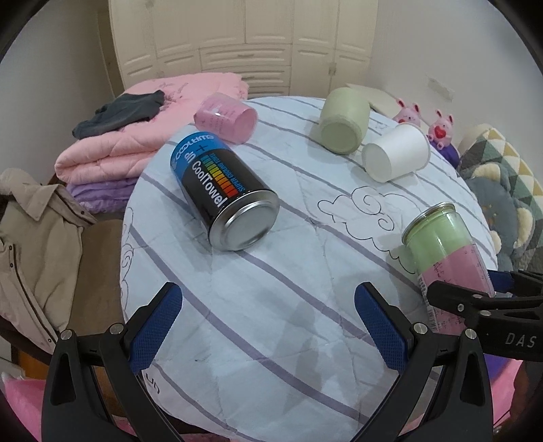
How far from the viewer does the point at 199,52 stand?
1.273 metres

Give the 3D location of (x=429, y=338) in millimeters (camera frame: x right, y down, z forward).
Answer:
(64, 45, 54)

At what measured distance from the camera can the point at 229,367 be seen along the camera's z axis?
0.394 feet

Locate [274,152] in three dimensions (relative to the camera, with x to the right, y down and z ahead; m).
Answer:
(0.009, -0.095, 0.269)

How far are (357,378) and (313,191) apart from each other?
0.188 meters

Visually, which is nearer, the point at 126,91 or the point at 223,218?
the point at 223,218

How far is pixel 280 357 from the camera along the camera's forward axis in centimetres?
12.5

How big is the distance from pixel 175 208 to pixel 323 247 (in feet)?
0.505

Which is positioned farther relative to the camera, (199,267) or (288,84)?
(288,84)

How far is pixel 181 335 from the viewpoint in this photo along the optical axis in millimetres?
132

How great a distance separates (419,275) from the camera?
0.145m

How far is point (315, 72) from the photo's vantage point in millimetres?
1523

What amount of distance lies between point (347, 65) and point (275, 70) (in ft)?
2.271

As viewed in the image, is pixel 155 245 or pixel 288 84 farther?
pixel 288 84

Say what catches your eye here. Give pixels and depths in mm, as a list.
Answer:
- pink cup (225,117): 243 mm
- green cup (343,121): 231 mm
- white paper cup (395,155): 205 mm
- black-and-blue CoolTowel can (223,193): 142 mm

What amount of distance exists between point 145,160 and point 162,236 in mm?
672

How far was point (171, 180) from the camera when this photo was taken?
0.234 m

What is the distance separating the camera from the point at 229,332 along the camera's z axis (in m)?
0.136
